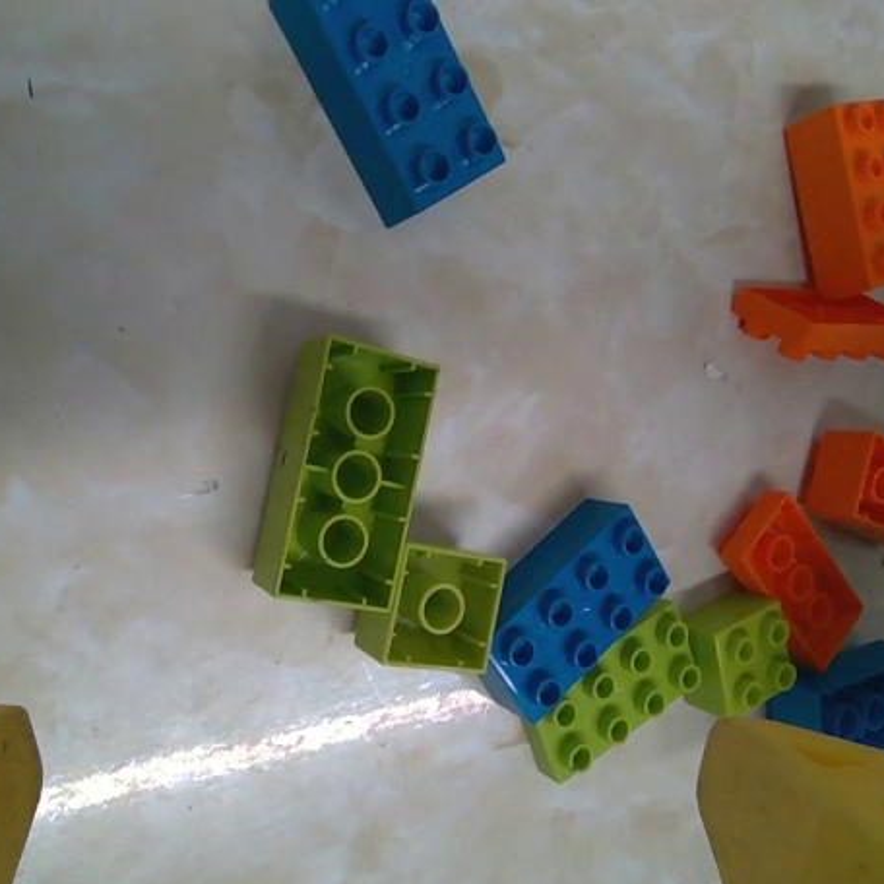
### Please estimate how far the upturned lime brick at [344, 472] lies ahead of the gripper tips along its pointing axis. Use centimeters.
10.3 centimeters

